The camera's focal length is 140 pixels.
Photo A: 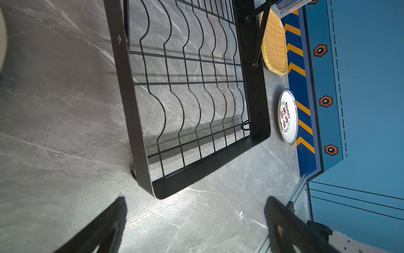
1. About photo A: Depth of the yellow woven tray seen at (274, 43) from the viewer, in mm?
518
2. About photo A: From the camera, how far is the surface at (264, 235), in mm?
419
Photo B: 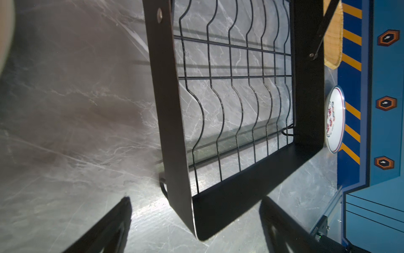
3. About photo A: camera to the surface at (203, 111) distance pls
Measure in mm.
278
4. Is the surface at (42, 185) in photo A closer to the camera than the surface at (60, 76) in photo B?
Nope.
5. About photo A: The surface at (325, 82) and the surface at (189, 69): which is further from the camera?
surface at (325, 82)
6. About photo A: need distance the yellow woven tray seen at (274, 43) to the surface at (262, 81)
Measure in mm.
312
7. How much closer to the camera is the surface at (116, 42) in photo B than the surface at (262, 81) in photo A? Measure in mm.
179
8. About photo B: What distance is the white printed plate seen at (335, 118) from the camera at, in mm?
499
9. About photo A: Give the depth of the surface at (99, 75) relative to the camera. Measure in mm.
175
